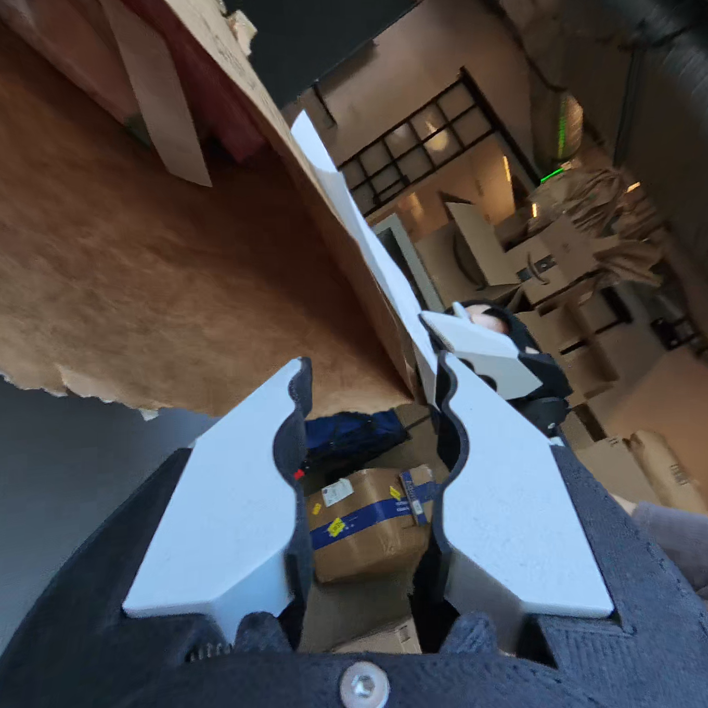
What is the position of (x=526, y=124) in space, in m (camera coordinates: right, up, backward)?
(2.061, 2.642, -5.111)

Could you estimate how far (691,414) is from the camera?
3.361 m

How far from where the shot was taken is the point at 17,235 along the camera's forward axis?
15.8 cm

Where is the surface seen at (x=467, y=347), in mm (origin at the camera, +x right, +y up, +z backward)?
(62, 2, -220)

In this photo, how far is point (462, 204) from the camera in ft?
7.753

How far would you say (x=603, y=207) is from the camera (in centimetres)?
231.4

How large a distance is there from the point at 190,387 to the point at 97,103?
0.186 metres

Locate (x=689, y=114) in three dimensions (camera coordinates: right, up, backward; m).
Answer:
(1.682, 1.171, -2.120)

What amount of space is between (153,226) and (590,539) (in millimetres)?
237

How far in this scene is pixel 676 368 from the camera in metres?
3.603

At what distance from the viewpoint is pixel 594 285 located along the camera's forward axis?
237.1 centimetres

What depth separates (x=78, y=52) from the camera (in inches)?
9.03

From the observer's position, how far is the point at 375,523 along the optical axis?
1.781m

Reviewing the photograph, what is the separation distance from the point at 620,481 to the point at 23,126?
1.966 meters

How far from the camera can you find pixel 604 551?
65 millimetres

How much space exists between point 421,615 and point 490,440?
0.225 metres
